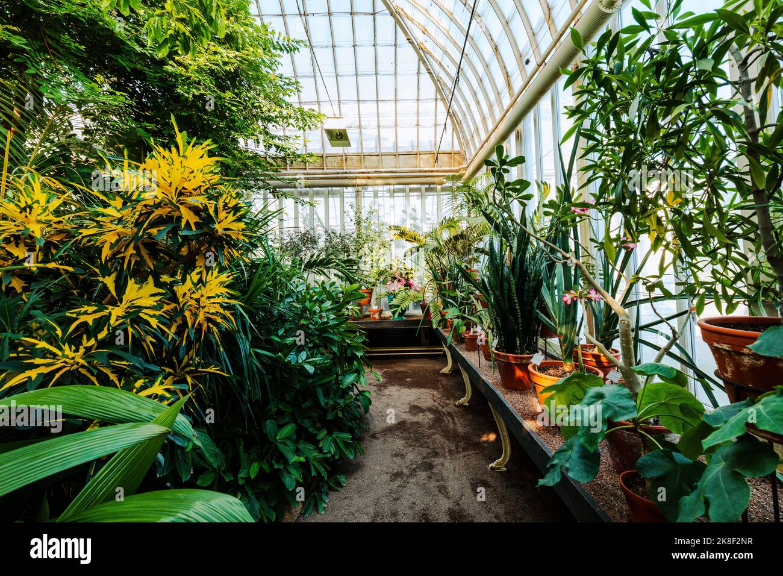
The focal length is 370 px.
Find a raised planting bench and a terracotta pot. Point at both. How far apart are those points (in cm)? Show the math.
Raised planting bench: at (517, 429), depth ≈ 165.8 cm
Terracotta pot: at (548, 379), depth ≈ 162.8 cm
Difference in the image plane ≈ 26.3 cm
Depth difference = 165.8 − 162.8 = 3.0 cm
Total distance = √(difference in the image plane² + depth difference²) = √(26.3² + 3.0²) = 26.5 cm
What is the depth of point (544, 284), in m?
2.038
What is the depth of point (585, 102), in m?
1.097
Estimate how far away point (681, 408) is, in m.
0.933
